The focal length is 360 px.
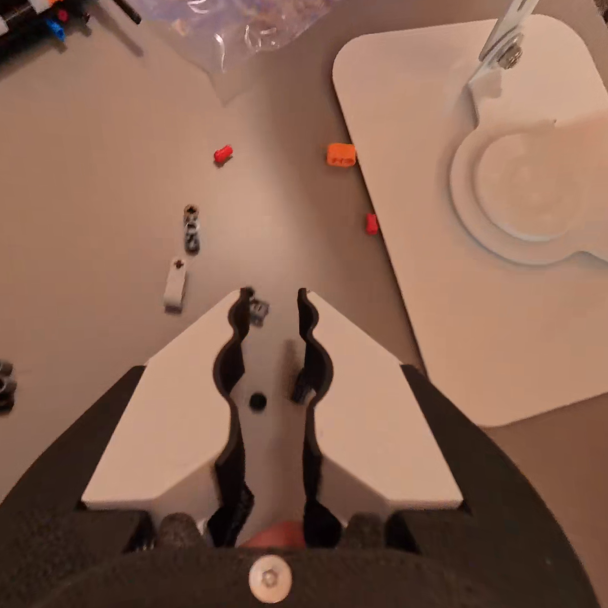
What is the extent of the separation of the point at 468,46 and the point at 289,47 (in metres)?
0.108

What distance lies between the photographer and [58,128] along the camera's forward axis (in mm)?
181

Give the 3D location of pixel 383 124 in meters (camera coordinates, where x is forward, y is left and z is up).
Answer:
(0.215, -0.043, 0.099)

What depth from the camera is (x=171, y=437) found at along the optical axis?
0.071m

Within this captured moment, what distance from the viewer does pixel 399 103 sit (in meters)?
0.220

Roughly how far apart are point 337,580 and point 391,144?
21.1 cm

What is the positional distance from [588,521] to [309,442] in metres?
0.189

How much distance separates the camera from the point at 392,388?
0.088 metres

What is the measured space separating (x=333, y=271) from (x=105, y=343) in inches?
4.58

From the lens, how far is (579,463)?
18.8 centimetres

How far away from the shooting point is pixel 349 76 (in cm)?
21.9

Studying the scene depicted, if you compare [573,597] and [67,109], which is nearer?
[573,597]

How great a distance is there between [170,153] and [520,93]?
20.6 cm

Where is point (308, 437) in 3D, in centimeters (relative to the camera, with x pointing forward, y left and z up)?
(7.5, -0.1, -2.9)

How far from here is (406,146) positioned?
0.702ft

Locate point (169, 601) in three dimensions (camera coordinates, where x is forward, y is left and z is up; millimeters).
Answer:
(43, 18, -39)

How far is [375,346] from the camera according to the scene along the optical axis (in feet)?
0.338

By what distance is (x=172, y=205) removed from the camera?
18.3 cm

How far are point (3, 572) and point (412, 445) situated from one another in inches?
2.83
